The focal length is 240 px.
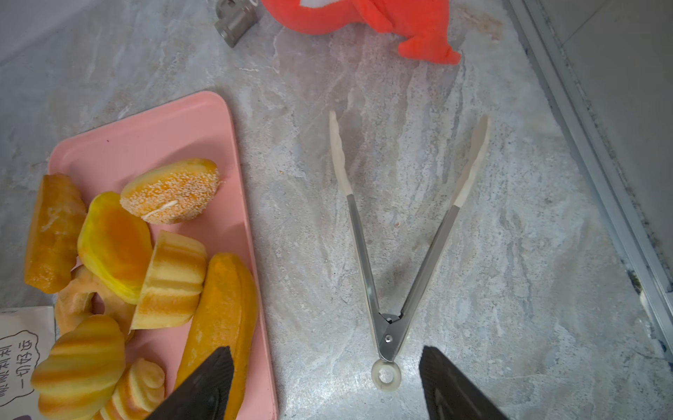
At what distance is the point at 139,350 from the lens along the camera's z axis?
0.950ft

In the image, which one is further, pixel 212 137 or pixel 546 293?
pixel 212 137

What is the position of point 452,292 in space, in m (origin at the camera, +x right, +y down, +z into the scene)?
(0.128, 0.061, 0.236)

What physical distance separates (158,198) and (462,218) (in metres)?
0.300

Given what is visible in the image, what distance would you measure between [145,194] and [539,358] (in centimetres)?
39.9

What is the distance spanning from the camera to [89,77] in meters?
0.331

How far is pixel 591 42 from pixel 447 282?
0.280 metres

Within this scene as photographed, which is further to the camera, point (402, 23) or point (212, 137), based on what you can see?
point (212, 137)

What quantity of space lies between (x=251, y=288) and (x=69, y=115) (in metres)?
0.367

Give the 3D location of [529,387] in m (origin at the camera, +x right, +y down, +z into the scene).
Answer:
(0.192, 0.139, 0.219)

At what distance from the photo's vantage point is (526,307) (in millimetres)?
223

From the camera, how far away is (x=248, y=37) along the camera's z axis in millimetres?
291

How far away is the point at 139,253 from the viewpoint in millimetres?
271

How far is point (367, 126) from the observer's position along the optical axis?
0.851 feet

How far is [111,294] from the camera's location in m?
0.270

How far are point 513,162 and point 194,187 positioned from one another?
1.047 ft

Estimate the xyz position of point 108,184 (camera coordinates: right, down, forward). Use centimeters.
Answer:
(-28.3, -5.3, 31.0)

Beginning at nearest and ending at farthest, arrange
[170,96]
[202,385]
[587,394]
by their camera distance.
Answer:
[202,385]
[587,394]
[170,96]

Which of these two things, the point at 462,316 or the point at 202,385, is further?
the point at 462,316

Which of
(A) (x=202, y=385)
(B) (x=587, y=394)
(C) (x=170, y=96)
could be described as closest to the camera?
(A) (x=202, y=385)

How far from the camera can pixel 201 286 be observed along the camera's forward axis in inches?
8.98

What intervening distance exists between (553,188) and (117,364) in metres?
0.462

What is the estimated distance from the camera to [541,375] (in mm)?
218
